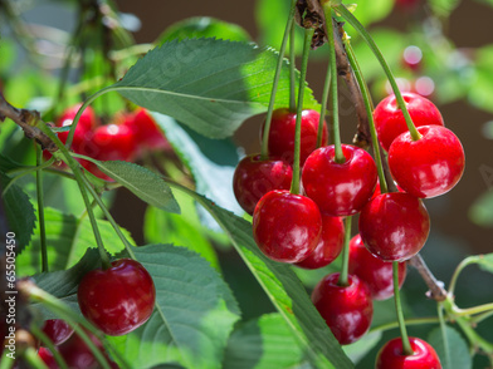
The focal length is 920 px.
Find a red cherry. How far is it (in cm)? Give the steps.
Location: (426, 161)
Edge pixels: (390, 170), (463, 153)
Size in the image = sqrt((463 - 390)**2 + (170 - 153)**2) = 75 px
Actual size ~ 2.0 cm
Depth = focal length * actual size / size in the image = 920 * 2.0 / 75 = 24.5 cm
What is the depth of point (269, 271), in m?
0.265
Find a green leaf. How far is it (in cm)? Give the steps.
Location: (206, 84)
Edge pixels: (111, 87), (310, 89)
Size in the image = sqrt((310 - 111)**2 + (89 - 87)**2) = 199 px
Actual size ~ 5.9 cm
Depth = focal length * actual size / size in the image = 920 * 5.9 / 199 = 27.3 cm
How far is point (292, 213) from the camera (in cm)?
24.4
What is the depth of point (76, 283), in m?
0.252
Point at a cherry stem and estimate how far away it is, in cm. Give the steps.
Location: (299, 112)
Edge pixels: (293, 193), (307, 29)
Size in the image = sqrt((307 - 293)**2 + (193 - 29)**2) = 165 px
Actual size ~ 4.5 cm
Depth = focal length * actual size / size in the image = 920 * 4.5 / 165 = 25.1 cm
